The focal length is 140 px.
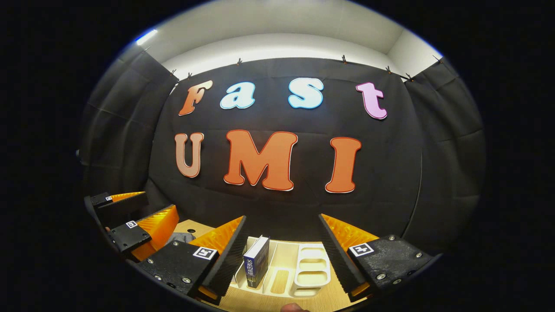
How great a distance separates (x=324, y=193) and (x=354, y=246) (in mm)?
589

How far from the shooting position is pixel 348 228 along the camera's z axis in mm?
100

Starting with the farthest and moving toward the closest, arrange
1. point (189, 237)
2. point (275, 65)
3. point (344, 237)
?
point (275, 65), point (189, 237), point (344, 237)

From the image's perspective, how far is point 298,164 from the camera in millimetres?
629

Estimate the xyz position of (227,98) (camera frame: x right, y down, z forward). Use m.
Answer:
(-0.301, -0.406, 0.701)

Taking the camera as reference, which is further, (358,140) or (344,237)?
(358,140)

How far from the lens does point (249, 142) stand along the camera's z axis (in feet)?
2.16

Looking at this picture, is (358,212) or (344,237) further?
(358,212)

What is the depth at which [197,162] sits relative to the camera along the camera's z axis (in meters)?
0.72

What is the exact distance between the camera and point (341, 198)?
1.983ft

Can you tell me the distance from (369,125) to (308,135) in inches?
13.12

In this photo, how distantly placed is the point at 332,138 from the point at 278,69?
555mm

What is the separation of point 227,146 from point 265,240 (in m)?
0.53

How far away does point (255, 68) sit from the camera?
0.69m

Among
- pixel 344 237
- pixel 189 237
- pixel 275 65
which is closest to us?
pixel 344 237

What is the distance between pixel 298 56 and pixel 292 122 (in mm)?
566

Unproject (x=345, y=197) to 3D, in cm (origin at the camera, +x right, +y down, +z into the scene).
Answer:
(32.6, 21.0, 60.1)

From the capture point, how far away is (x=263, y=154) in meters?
0.65

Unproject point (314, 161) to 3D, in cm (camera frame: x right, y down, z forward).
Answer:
(16.2, 1.2, 61.7)

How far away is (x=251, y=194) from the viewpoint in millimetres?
677

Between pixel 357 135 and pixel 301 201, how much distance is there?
0.46 m

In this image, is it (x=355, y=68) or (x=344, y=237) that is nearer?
(x=344, y=237)

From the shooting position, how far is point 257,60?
0.69 m
